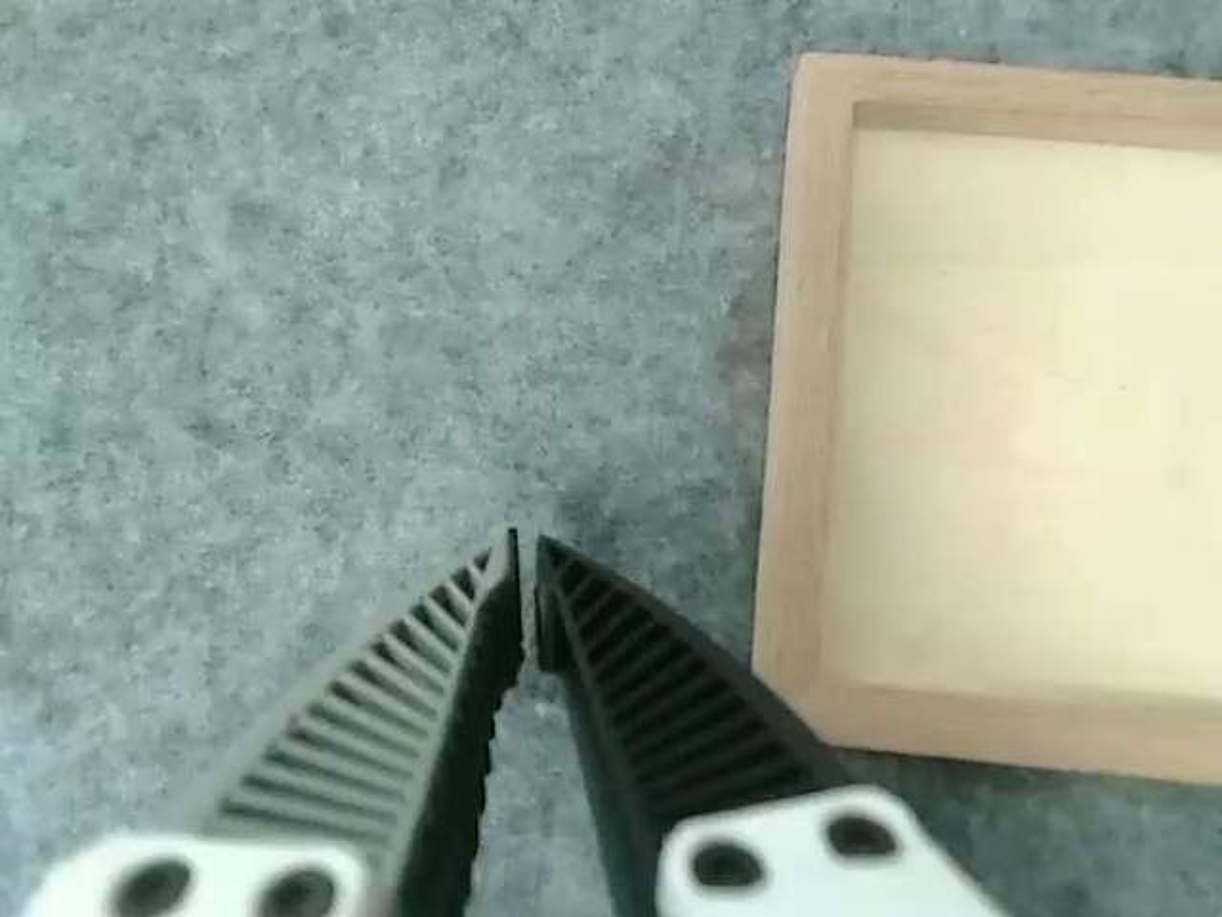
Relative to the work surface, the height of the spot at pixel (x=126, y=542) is 0 millimeters.
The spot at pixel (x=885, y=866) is 76 millimeters above the work surface.
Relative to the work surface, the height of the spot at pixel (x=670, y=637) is 46 millimeters.
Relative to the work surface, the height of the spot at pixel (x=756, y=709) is 57 millimeters.
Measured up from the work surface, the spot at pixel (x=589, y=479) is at 0 millimeters.
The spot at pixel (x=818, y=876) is 78 millimeters above the work surface.
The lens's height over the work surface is 154 millimeters.
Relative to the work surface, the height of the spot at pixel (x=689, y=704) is 55 millimeters.
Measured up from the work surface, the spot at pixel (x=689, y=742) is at 60 millimeters.
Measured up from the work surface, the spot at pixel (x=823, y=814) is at 73 millimeters.
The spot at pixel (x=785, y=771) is 63 millimeters above the work surface.
